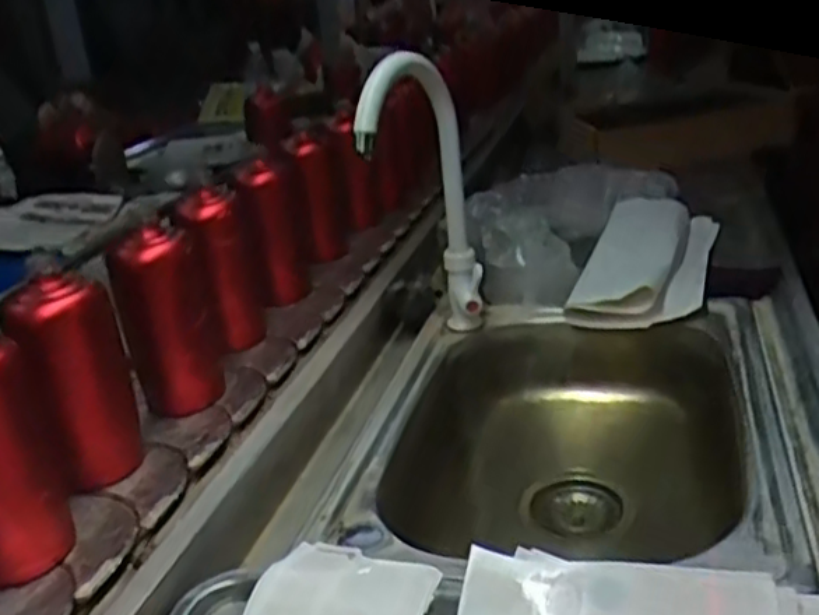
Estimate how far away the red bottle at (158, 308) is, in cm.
78.1
